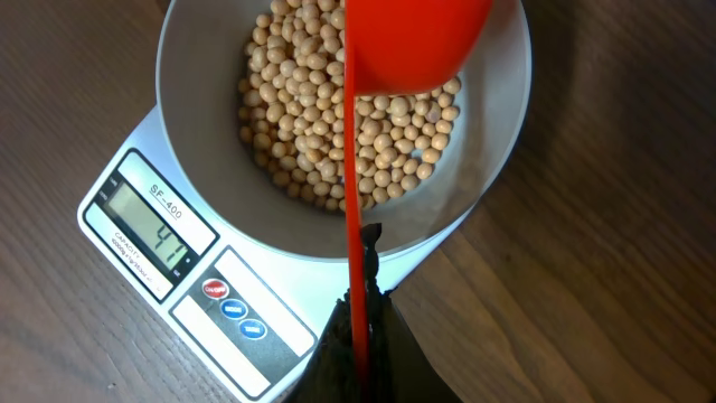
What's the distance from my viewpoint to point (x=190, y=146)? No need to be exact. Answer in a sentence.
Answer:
Looking through the camera, point (x=190, y=146) is about 13 centimeters away.
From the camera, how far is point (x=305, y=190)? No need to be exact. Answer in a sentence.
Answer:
The range from the camera to point (x=305, y=190) is 16 centimeters.
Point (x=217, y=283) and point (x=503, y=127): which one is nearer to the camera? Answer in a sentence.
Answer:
Between point (x=217, y=283) and point (x=503, y=127), the one closer to the camera is point (x=503, y=127).
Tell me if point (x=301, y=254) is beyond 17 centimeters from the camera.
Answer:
No
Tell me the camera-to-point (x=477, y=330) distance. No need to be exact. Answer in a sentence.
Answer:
The camera sees point (x=477, y=330) at a depth of 19 centimeters.
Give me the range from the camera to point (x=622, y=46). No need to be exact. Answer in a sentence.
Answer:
Point (x=622, y=46) appears at a camera distance of 18 centimeters.
